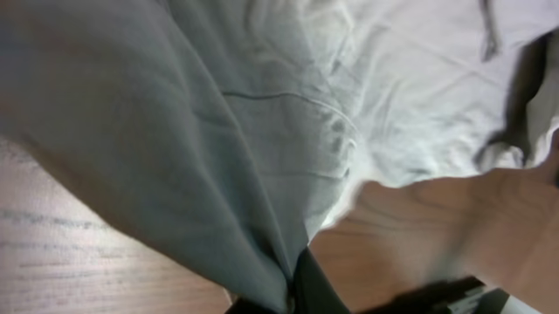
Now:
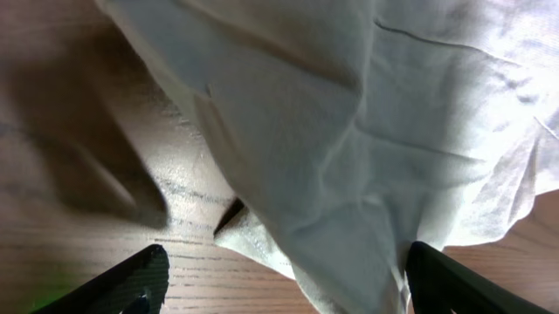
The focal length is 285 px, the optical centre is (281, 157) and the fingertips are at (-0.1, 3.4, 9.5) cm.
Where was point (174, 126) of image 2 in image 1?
[26, 171]
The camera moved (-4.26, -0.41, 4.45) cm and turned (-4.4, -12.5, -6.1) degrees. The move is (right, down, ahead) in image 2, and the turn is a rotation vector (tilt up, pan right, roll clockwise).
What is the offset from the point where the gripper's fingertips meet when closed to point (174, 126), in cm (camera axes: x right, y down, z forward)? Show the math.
Match in image 1: (26, 171)
Lens distortion: small
With the camera's turn undone = (26, 171) rotated by (4.4, 12.5, 6.1) degrees = (121, 128)
Shift in x = 121 - 174 = -53 px
Pixels from centre = 121 - 281 = -160 px
Depth = (focal length * move right - pixels from centre * move ahead) / shift = (285 * (-4.26) - (-160) * 4.45) / (-53) = (-1214.1 - (-712)) / (-53) = -502.1 / (-53) = 9.5 cm
Right of the camera = (x - centre x) * depth / focal length = (174 - 281) * 9.5 / 285 = -3.6 cm
Down from the camera = (y - centre y) * depth / focal length = (126 - 157) * 9.5 / 285 = -1.0 cm
From the fingertips = (right, down, depth) - fingertips = (-3.6, -1.0, 9.5) - (-0.1, 3.4, 9.5) = (-3.5, -4.4, 0.0) cm
Would closing now pinch that exact spot? no
